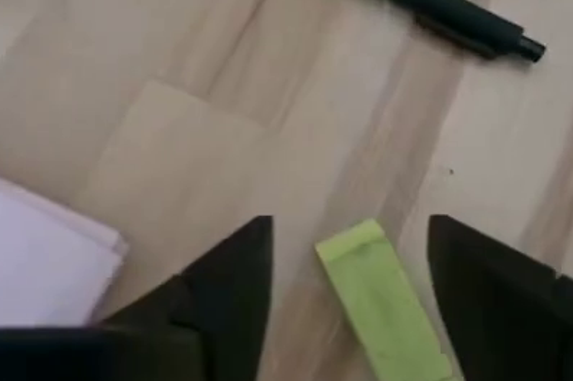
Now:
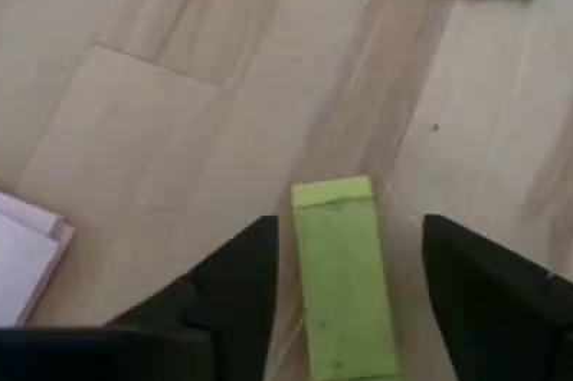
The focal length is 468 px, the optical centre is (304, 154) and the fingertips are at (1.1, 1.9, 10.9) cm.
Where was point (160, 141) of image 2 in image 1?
[210, 170]
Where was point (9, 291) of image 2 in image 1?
[71, 297]
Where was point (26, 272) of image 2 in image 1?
[88, 280]
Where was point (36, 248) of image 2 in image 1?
[97, 259]
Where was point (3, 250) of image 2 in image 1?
[65, 260]
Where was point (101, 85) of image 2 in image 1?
[156, 116]
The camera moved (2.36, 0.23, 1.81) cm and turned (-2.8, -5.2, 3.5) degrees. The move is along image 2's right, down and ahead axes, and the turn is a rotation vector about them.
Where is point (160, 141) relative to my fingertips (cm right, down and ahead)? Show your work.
Match in image 1: (210, 170)
Lens distortion: small
Without the rotation = (210, 170) rotated by (2.8, 5.2, -3.5) degrees = (254, 151)
Disparity in x = 254 - 160 = 94 px
Pixels from centre = 254 - 304 = -50 px
Depth = (focal length · move right - pixels from centre · move ahead) / disparity = (468 · 2.36 - (-50) · 1.81) / 94 = (1104.48 - (-90.5)) / 94 = 1194.98 / 94 = 12.7 cm
Right of the camera = (x - centre x) · depth / focal length = (160 - 304) · 12.7 / 468 = -3.9 cm
Down from the camera = (y - centre y) · depth / focal length = (141 - 154) · 12.7 / 468 = -0.4 cm
Offset = (right, down, depth) - fingertips = (-3.9, -0.4, 12.7) - (1.1, 1.9, 10.9) = (-5.0, -2.3, 1.8) cm
Between the fingers? no
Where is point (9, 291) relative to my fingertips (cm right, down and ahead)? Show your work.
Match in image 1: (71, 297)
Lens distortion: small
Without the rotation = (71, 297) rotated by (2.8, 5.2, -3.5) degrees = (132, 279)
Disparity in x = 132 - 9 = 123 px
Pixels from centre = 132 - 304 = -172 px
Depth = (focal length · move right - pixels from centre · move ahead) / disparity = (468 · 2.36 - (-172) · 1.81) / 123 = (1104.48 - (-311.32)) / 123 = 1415.8 / 123 = 11.5 cm
Right of the camera = (x - centre x) · depth / focal length = (9 - 304) · 11.5 / 468 = -7.2 cm
Down from the camera = (y - centre y) · depth / focal length = (291 - 154) · 11.5 / 468 = 3.4 cm
Offset = (right, down, depth) - fingertips = (-7.2, 3.4, 11.5) - (1.1, 1.9, 10.9) = (-8.3, 1.5, 0.6) cm
Between the fingers? no
